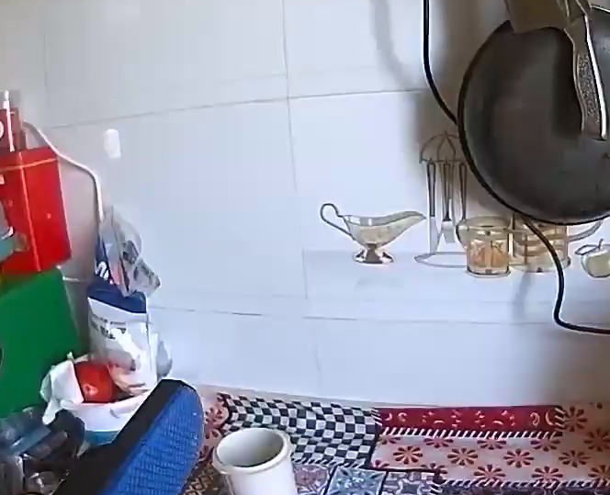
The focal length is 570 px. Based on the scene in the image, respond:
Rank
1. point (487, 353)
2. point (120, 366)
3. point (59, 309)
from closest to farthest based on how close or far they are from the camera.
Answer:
point (487, 353), point (120, 366), point (59, 309)

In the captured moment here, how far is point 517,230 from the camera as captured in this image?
645 millimetres

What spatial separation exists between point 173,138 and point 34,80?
31.4 centimetres

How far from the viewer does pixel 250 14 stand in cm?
68.9

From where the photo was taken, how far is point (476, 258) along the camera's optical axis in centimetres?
67.4

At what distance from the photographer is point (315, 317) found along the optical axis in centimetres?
78.0

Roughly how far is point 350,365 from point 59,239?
0.52 m

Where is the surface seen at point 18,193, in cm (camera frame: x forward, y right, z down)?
(81.3, -45.8, -7.9)

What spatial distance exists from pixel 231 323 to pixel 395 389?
0.848 feet

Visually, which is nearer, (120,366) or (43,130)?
(120,366)

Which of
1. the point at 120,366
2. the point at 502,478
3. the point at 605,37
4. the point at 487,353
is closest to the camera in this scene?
the point at 605,37

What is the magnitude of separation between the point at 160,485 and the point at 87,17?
851 millimetres

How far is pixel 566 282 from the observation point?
25.20 inches

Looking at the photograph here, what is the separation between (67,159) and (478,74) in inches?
25.85

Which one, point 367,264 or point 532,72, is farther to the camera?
point 367,264

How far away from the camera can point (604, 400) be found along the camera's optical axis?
26.07 inches

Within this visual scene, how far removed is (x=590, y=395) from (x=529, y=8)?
1.642 feet

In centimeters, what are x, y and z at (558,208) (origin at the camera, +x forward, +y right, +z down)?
(55.7, 26.7, -4.2)

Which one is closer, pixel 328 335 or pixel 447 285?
pixel 447 285

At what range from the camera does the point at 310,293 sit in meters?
0.77

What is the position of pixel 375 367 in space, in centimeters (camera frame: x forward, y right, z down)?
(77.0, 9.4, 16.7)

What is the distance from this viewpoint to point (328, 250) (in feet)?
2.44

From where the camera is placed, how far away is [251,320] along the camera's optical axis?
2.696 ft
